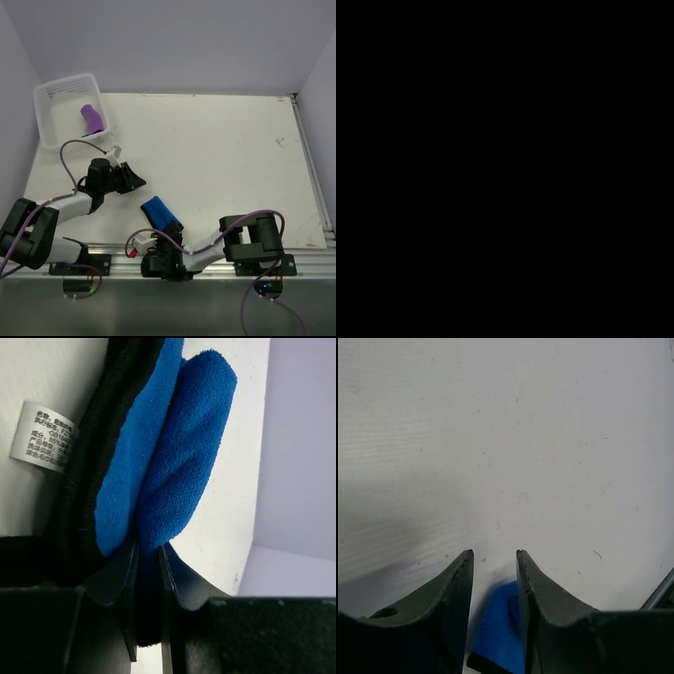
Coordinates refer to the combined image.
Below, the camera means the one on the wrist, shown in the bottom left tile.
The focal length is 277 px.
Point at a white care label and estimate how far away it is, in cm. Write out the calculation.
Location: (42, 437)
Edge pixels: (36, 464), (52, 410)
Size in pixels = √((52 − 36)² + (464 − 410)²) = 56 px
True size ≈ 2.2 cm
Distance = focal length × true size / size in pixels = 277 × 2.2 / 56 = 10.9 cm
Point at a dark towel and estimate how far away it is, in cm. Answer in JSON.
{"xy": [72, 499], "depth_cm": 10.4}
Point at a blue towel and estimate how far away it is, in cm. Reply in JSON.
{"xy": [187, 443], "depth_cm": 13.4}
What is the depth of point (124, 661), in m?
0.072
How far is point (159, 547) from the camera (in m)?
0.127
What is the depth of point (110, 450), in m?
0.111
